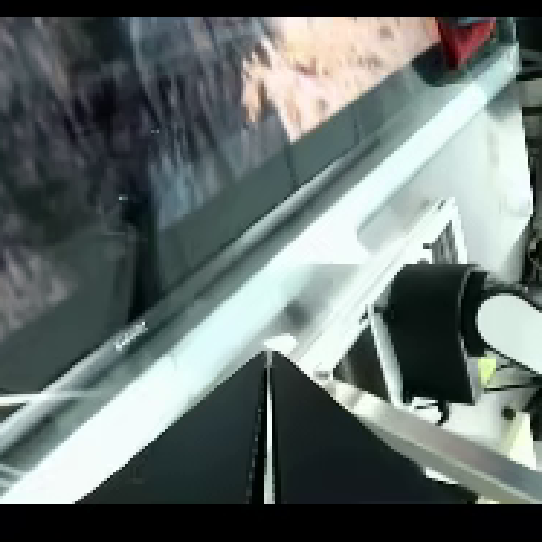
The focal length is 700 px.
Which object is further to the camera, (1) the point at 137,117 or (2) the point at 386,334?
(2) the point at 386,334

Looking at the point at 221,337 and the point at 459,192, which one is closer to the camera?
the point at 221,337

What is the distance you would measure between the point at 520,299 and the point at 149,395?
35.2cm

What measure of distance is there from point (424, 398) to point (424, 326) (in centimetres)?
10.2

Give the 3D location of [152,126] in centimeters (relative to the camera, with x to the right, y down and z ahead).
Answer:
(-8.0, -9.8, 46.8)

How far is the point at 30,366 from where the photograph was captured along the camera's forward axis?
400mm

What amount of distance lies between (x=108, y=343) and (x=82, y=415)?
50mm

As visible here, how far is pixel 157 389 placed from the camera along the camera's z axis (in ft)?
1.503

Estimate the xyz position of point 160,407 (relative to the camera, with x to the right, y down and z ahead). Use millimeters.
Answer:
(-73, 90, 460)

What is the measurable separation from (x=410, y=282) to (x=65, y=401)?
1.266 feet

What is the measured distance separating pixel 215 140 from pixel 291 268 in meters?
0.130

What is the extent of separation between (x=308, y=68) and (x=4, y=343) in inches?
14.45

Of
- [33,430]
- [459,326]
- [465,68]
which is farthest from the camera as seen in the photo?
[465,68]

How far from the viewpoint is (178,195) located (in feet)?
1.611

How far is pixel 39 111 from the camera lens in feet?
1.296

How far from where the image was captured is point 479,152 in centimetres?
95.7

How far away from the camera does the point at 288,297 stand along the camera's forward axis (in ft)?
1.914

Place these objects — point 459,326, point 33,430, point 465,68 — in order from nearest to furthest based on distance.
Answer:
point 33,430, point 459,326, point 465,68

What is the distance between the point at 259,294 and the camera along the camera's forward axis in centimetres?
55.1

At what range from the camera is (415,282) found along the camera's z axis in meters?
0.688

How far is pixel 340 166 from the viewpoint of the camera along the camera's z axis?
0.672 metres

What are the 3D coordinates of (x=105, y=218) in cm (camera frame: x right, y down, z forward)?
(-10.4, -3.3, 43.9)

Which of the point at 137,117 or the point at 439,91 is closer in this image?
the point at 137,117
